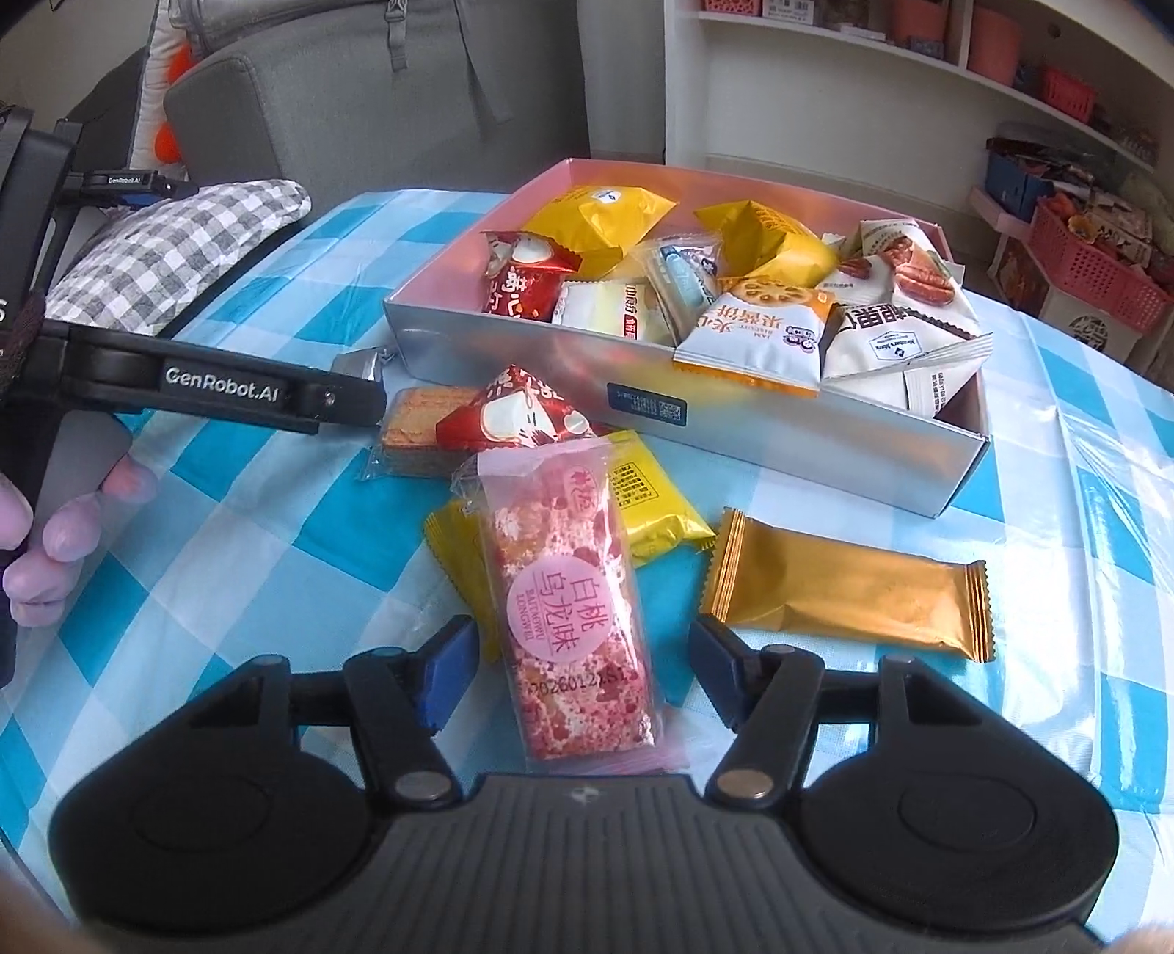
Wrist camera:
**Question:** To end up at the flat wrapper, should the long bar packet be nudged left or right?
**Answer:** Right.

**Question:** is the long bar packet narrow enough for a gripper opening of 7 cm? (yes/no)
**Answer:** Yes.

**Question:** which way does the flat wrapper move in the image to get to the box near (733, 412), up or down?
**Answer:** Up.

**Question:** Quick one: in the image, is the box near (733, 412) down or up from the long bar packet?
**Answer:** Up.

